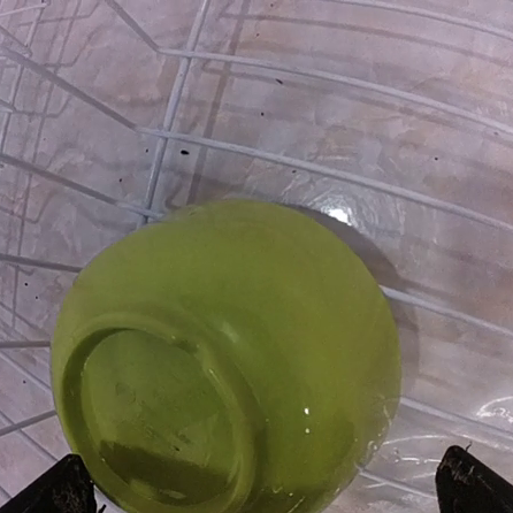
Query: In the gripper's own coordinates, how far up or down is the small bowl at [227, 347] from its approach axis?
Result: Up: 4.0 centimetres.
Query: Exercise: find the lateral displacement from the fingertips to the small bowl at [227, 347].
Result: Left: 0.7 centimetres.
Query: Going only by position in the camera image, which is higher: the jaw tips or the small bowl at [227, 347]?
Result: The small bowl at [227, 347].
